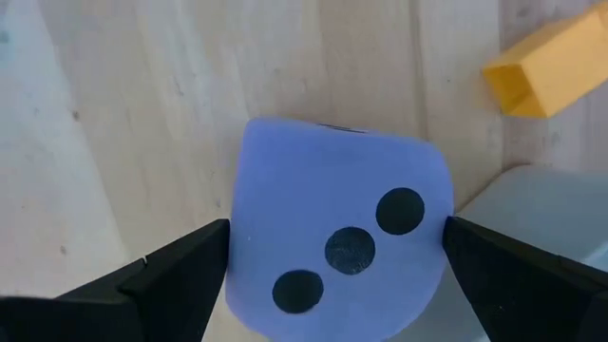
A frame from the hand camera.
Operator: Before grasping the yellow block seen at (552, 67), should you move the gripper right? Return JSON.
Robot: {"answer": true}
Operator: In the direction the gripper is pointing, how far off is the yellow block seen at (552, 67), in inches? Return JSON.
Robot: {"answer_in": 2.0}
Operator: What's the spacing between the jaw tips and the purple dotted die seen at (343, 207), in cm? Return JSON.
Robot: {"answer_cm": 1.1}
